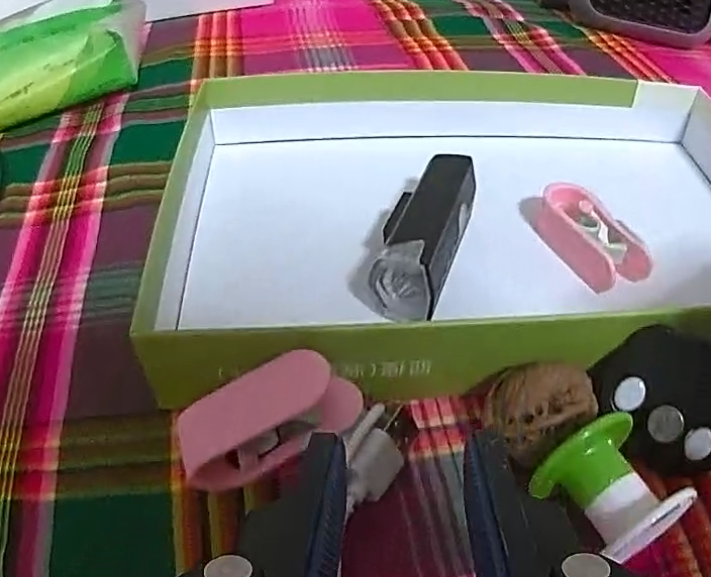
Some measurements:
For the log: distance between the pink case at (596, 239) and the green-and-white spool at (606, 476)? 10.3cm
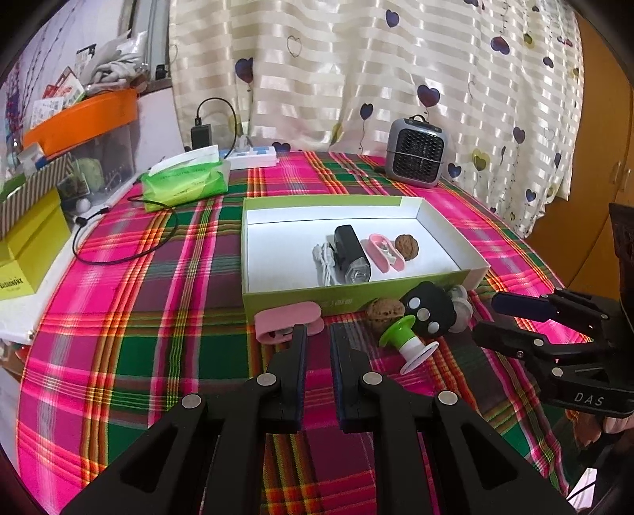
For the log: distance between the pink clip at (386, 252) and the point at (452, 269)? 8.9cm
